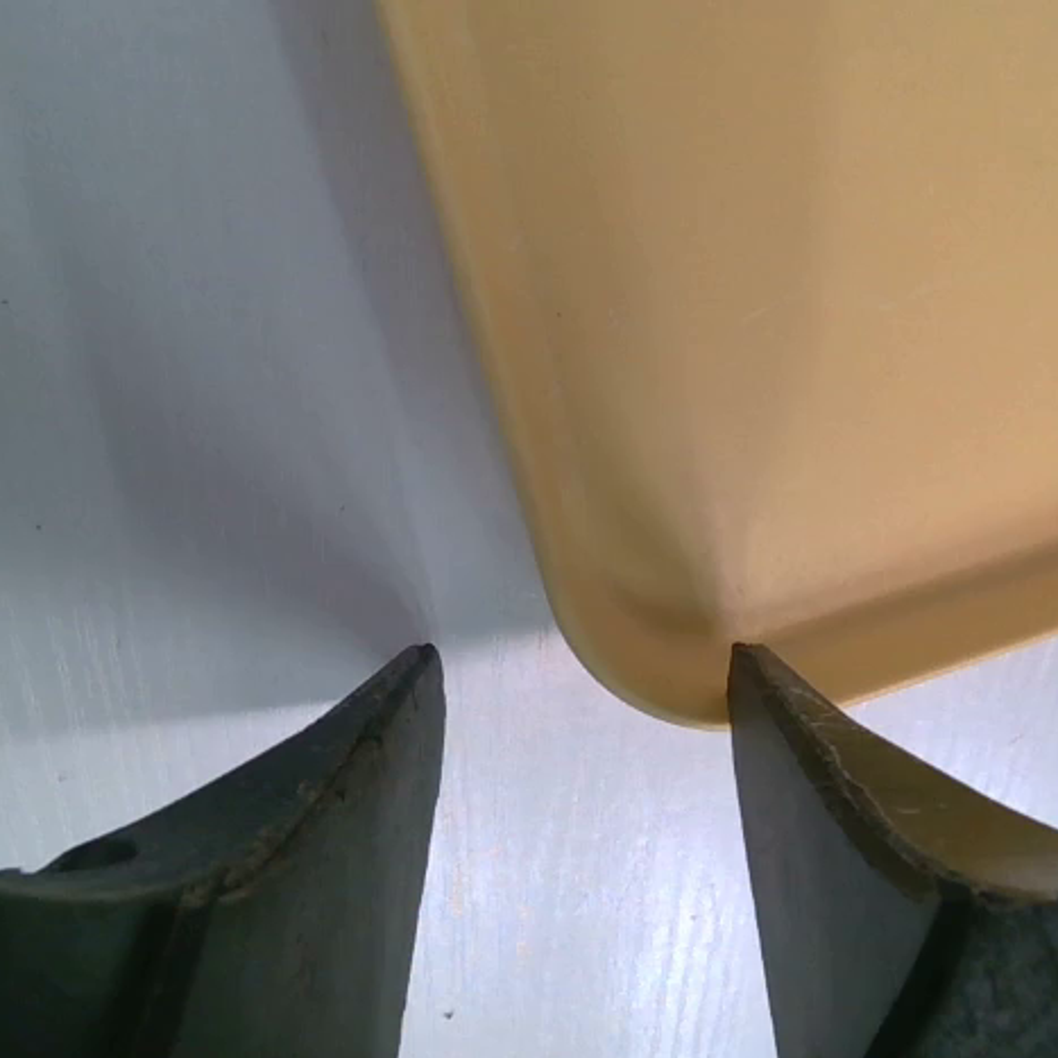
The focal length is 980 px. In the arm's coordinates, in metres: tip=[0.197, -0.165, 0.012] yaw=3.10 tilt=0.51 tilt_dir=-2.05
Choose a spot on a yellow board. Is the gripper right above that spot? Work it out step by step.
Yellow board: at (1007, 306)
Spot straight below the gripper: (579, 654)
Error right in the image ~ 0.063 m
Error up in the image ~ 0.052 m
Image right, in the arm's axes = (cos(yaw), sin(yaw)) = (cos(3.10), sin(3.10)) = (-0.999, 0.042)
Image up, in the arm's axes = (-sin(yaw), cos(yaw)) = (-0.042, -0.999)
Move = error right * image right + error up * image up = 0.063 * (-0.999, 0.042) + 0.052 * (-0.042, -0.999) = (-0.065, -0.049) m
Goal = tip + move = (0.197, -0.165) + (-0.065, -0.049) = (0.132, -0.214) m
Length of the move = sqrt((-0.065)**2 + (-0.049)**2) = 0.081 m
Lined up (within 0.02 m)? 0.081 >= 0.02, so no
